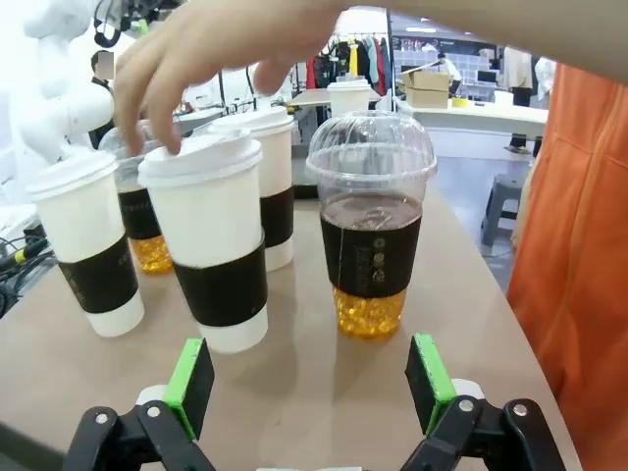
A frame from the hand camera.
(1) How much further from the lens than the point at (377, 178) is the point at (506, 101)?
a: 889 millimetres
b: 486 millimetres
c: 1627 millimetres
d: 2977 millimetres
Solution: c
(2) Give the depth of the white lid near (201, 157) relative to the camera.
a: 105 millimetres
b: 202 millimetres
c: 55 millimetres
Solution: b
(3) Does the point at (497, 383) lie farther from the camera than the point at (369, 457)?
a: Yes
b: No
Solution: a
(4) From the viewpoint of this shot, is the point at (459, 237) under 210 millimetres away?
a: Yes
b: No
Solution: b
(5) How far would I have to move to get from the point at (191, 60) to the white lid near (201, 157) in a straight line?
a: 103 millimetres
b: 178 millimetres
c: 59 millimetres
Solution: c
